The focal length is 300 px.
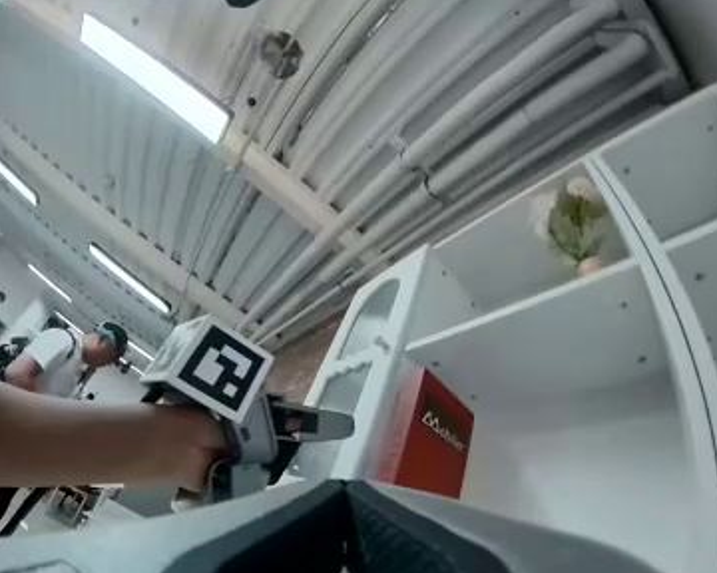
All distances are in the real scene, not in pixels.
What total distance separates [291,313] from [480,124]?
1.977 metres

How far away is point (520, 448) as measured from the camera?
1.531 feet

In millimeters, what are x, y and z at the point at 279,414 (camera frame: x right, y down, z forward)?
(-65, 105, 228)

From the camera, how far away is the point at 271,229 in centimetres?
230.1

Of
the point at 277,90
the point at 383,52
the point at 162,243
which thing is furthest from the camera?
the point at 162,243

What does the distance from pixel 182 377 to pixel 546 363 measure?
0.511m

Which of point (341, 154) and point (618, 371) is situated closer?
point (618, 371)

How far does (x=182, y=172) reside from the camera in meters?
2.085

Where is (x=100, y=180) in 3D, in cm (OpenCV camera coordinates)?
(-255.0, -114.2, 240.4)

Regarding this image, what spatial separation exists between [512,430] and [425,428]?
22.2 centimetres

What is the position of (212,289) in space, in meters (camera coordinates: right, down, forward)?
(-1.726, 0.010, 3.342)

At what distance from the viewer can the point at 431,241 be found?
1.506 metres

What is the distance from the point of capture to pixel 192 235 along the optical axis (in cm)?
263.8

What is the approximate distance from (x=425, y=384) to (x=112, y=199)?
11.745ft

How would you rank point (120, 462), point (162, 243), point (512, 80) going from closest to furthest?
point (120, 462)
point (512, 80)
point (162, 243)

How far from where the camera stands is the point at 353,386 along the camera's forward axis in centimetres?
58.9

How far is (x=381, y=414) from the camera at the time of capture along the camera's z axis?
0.452 m

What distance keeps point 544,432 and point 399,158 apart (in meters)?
1.116

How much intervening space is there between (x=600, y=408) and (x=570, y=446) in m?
0.082

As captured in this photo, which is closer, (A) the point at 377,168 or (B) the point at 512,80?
(B) the point at 512,80

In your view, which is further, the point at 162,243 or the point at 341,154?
the point at 162,243

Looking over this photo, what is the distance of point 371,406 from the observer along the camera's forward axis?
46.4 centimetres

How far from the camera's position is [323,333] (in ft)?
7.239
